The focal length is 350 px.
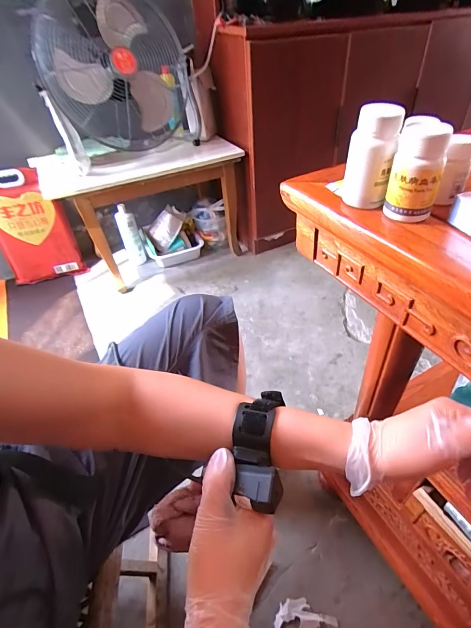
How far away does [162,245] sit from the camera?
1.644 metres

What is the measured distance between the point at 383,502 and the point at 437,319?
0.510 m

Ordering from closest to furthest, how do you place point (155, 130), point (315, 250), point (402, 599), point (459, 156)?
point (459, 156), point (315, 250), point (402, 599), point (155, 130)

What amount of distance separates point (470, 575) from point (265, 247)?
1425mm

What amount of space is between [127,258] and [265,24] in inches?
42.00

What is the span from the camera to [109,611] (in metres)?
0.450

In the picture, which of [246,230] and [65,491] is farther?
[246,230]

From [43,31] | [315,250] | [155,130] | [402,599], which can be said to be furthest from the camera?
[155,130]

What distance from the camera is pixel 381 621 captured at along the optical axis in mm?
627

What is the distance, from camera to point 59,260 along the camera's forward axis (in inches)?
63.74

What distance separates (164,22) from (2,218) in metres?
0.945

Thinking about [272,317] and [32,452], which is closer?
[32,452]

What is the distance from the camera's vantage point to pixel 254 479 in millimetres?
285

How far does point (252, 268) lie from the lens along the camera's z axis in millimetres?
1616

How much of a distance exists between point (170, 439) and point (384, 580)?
2.177ft

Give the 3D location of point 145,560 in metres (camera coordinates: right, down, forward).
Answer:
(-0.191, 0.531, 0.725)

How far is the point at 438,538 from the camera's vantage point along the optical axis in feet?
1.523

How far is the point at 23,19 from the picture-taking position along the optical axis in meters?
1.201

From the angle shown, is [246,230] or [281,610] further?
[246,230]

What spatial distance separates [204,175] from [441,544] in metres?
1.325

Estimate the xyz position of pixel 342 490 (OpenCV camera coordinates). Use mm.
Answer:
(239, 394, 736)

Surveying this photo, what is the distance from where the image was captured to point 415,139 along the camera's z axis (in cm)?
27.9

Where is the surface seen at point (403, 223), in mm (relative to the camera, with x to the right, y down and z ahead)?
(157, -84, 319)
